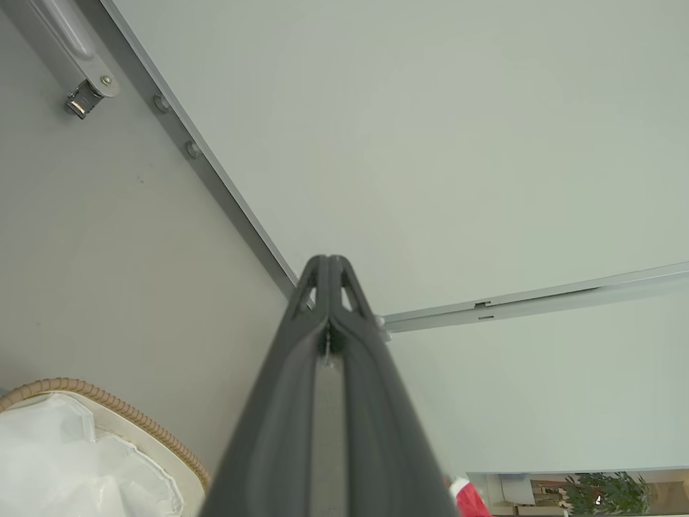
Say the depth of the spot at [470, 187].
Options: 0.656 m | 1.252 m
0.656 m
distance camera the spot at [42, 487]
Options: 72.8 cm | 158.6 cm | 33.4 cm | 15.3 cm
33.4 cm
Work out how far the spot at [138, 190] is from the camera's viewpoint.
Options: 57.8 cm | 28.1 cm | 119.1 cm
57.8 cm
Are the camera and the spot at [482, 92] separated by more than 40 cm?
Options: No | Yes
Yes
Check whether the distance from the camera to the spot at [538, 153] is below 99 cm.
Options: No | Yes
Yes
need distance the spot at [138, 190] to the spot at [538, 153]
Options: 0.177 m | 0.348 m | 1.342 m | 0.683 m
0.683 m
